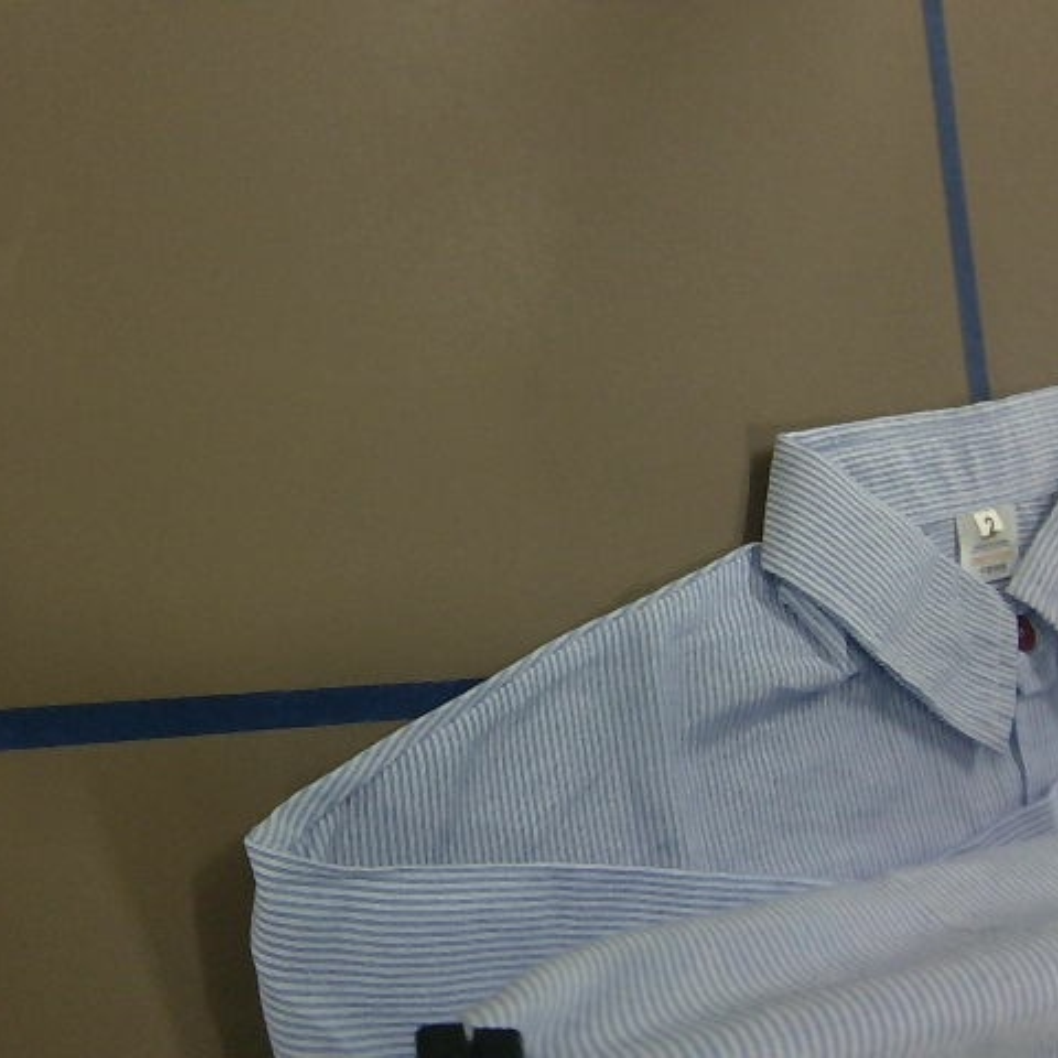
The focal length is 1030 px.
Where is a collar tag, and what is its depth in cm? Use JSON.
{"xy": [986, 534], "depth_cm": 35.0}
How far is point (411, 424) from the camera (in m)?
0.289
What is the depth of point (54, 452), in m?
0.257
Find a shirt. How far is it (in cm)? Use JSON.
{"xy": [821, 715], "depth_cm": 32.1}
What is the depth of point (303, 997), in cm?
24.7
